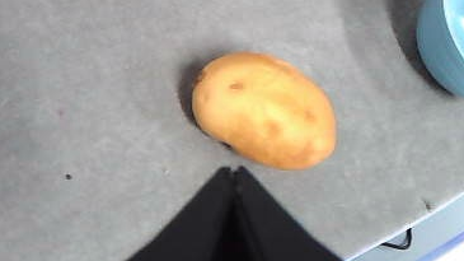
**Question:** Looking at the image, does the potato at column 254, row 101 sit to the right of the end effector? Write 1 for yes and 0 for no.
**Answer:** 1

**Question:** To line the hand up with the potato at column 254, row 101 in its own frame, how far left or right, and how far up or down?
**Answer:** right by 1.3 centimeters, down by 6.6 centimeters

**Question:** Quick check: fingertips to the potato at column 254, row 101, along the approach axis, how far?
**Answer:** 20.9 centimeters

